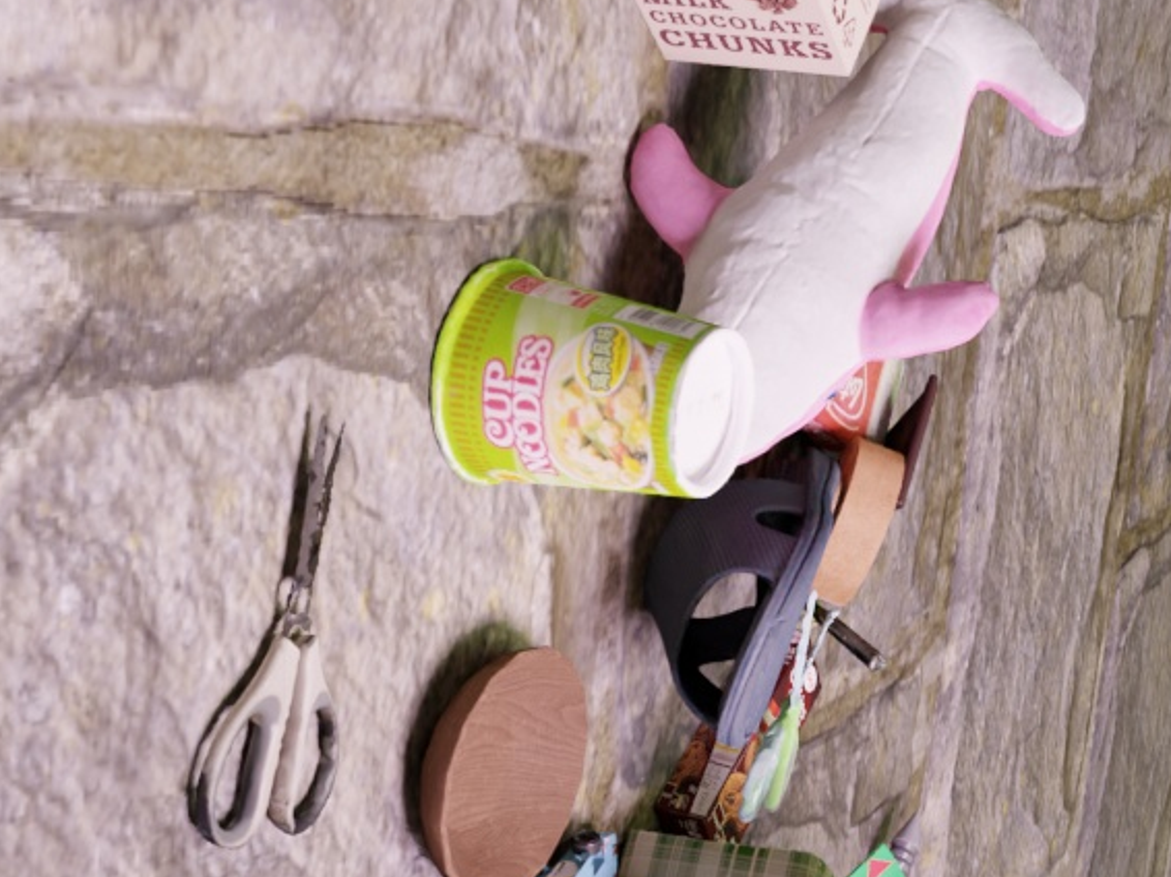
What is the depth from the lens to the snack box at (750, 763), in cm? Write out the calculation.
Edge pixels: (814, 615), (687, 837)
Actual size across the line of sight ≈ 14.6 cm
Size in the image = √((814 - 687)² + (837 - 615)²) = 256 px
Focal length ≈ 1900 px
Distance = focal length × actual size / size in the image = 1900 × 14.6 / 256 = 108.4 cm
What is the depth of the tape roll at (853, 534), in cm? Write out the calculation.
Edge pixels: (879, 442), (842, 608)
Actual size across the line of sight ≈ 9.7 cm
Size in the image = √((879 - 842)² + (608 - 442)²) = 170 px
Distance = focal length × actual size / size in the image = 1900 × 9.7 / 170 = 108.4 cm
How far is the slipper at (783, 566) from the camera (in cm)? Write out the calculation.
Edge pixels: (804, 438), (698, 719)
Actual size across the line of sight ≈ 15.5 cm
Size in the image = √((804 - 698)² + (719 - 438)²) = 300 px
Distance = focal length × actual size / size in the image = 1900 × 15.5 / 300 = 98.2 cm
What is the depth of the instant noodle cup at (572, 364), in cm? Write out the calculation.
Edge pixels: (429, 378), (752, 378)
Actual size across the line of sight ≈ 13.4 cm
Size in the image = 752 - 429 = 323 px
Distance = focal length × actual size / size in the image = 1900 × 13.4 / 323 = 78.8 cm
